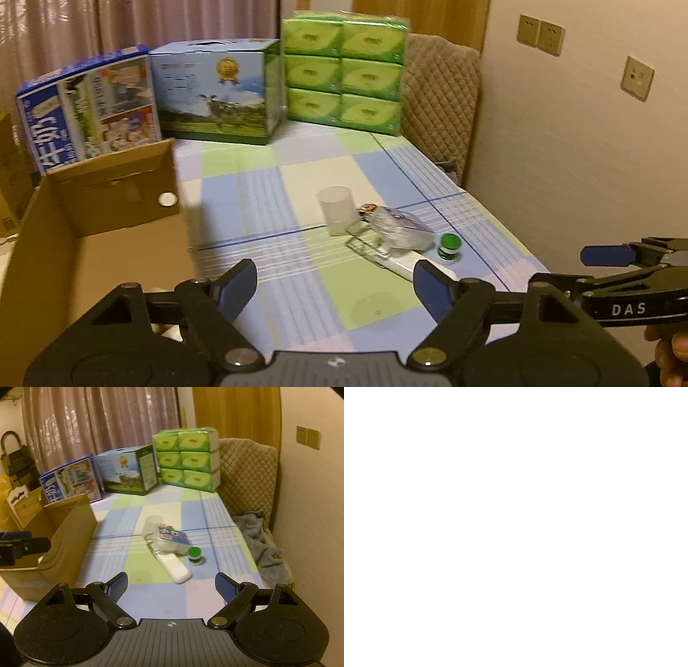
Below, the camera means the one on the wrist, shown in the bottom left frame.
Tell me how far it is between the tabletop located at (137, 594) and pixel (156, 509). 341 millimeters.
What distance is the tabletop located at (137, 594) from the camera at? 320 millimeters.
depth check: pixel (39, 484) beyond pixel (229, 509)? Yes.
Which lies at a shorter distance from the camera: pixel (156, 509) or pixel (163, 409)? Pixel (156, 509).
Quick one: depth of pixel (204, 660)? 38 millimeters.
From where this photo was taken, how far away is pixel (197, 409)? 587 millimeters.
